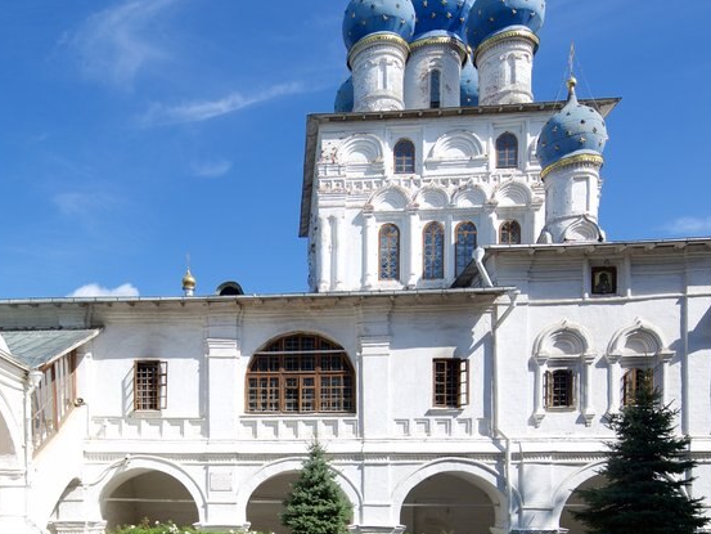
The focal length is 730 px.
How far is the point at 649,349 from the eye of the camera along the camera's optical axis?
18.6 meters

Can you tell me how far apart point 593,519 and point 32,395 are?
1204 centimetres

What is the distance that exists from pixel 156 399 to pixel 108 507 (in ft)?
13.5

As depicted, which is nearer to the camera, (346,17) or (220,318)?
(220,318)

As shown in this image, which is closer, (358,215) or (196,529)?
(196,529)

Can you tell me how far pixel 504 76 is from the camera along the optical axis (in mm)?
26626

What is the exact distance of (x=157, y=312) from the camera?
1810 cm

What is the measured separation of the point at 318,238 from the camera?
25.4 meters

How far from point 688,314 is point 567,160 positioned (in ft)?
17.5

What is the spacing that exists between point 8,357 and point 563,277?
1299cm

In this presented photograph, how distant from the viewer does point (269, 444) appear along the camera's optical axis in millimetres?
17679

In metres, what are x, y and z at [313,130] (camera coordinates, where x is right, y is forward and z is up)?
(-1.57, 26.16, 4.84)

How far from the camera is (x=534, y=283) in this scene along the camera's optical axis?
1870 centimetres

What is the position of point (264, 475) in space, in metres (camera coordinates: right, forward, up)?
(-2.24, 17.53, -5.07)

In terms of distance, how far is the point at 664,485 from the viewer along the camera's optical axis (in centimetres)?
1545

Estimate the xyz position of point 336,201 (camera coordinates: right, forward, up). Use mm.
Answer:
(-716, 25079, 2224)

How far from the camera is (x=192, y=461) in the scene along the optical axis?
17535 mm

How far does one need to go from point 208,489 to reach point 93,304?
5484 millimetres

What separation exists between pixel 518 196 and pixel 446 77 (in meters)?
5.73

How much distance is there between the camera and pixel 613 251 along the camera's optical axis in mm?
18655

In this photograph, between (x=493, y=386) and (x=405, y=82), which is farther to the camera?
(x=405, y=82)
